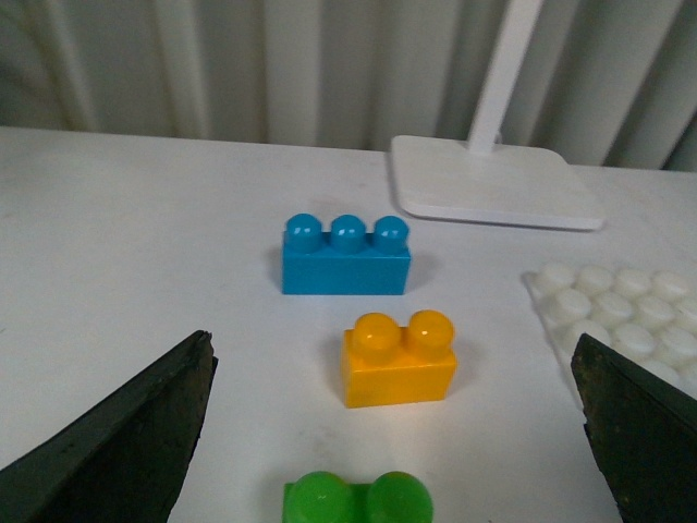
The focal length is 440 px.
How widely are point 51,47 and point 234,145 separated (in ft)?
0.807

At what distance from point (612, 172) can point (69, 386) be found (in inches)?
25.10

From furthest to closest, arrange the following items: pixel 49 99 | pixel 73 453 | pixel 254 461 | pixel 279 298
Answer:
1. pixel 49 99
2. pixel 279 298
3. pixel 254 461
4. pixel 73 453

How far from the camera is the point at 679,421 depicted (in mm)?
72

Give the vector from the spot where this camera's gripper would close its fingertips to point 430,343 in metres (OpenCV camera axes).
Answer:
(0.036, 0.024, 0.140)

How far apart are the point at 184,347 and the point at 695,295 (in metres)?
0.443

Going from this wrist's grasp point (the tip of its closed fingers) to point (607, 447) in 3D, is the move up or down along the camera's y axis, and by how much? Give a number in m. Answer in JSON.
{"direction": "down", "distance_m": 0.018}

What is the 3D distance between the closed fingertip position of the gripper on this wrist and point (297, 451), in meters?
0.168

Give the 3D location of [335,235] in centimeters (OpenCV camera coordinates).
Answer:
(-0.9, -2.3, 31.4)

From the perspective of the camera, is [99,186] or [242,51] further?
[242,51]

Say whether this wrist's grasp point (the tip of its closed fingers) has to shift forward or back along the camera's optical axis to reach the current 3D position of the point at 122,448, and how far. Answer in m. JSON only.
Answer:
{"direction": "back", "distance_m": 0.035}

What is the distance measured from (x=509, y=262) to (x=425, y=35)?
1.008ft

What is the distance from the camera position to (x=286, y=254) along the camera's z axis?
316 mm

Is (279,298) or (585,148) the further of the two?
(585,148)

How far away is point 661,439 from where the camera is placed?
2.96 inches

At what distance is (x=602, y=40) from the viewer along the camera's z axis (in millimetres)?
545

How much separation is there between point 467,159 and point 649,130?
29.9 centimetres

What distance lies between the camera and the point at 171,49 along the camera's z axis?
1.725 ft

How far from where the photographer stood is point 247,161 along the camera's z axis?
1.689 ft

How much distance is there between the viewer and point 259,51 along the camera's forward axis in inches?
21.94

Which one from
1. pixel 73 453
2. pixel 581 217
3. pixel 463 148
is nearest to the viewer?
pixel 73 453

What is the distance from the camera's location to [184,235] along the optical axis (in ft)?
1.283

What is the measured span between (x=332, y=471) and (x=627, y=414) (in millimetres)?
184

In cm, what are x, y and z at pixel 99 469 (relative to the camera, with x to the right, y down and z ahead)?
(-3.6, 2.9, 6.2)

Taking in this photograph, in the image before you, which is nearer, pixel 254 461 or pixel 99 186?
pixel 254 461

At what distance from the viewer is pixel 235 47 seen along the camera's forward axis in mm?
550

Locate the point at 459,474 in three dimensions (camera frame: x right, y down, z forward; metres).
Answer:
(0.061, 0.114, 0.239)
